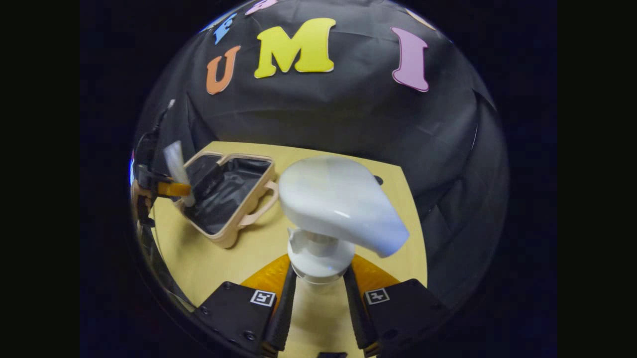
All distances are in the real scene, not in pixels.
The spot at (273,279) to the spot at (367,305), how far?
around 0.06 m

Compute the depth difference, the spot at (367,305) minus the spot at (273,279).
around -0.03 m

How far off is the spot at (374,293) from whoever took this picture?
around 0.07 m

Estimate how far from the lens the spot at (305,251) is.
around 0.10 m

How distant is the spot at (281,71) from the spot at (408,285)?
around 0.77 m

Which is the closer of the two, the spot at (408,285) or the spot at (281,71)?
the spot at (408,285)

